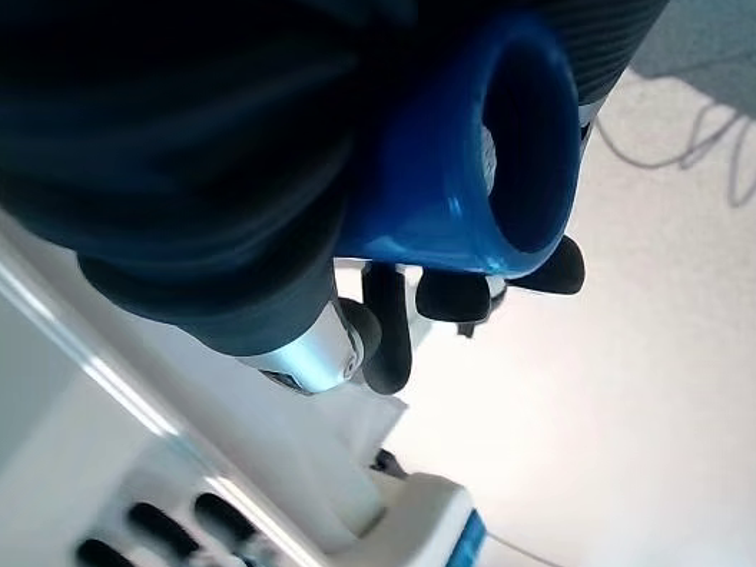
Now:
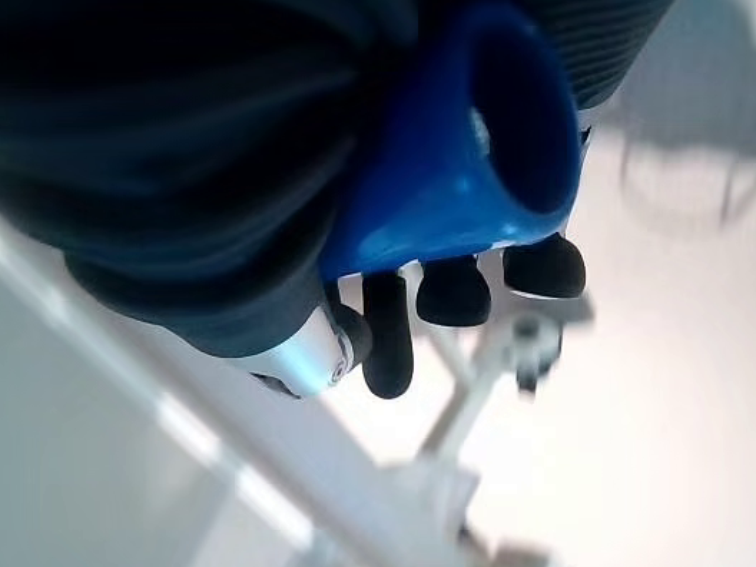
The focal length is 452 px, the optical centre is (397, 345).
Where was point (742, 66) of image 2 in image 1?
out of view
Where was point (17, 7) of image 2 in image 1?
on the gripper
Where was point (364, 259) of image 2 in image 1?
on the gripper
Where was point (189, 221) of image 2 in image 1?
on the gripper
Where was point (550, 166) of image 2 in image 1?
on the gripper
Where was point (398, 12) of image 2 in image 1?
on the gripper
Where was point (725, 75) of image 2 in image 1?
[717, 3]
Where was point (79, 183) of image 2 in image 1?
on the gripper
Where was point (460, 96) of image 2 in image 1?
on the gripper
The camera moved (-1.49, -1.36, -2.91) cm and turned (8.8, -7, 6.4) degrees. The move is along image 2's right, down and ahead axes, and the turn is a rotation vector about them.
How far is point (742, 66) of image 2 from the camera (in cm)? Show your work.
Match in image 1: out of view, so can't triangulate
Depth ≈ 43.6 cm
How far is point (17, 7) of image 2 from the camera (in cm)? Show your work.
Match in image 1: it moves with the camera, so can't triangulate
Depth ≈ 3.9 cm
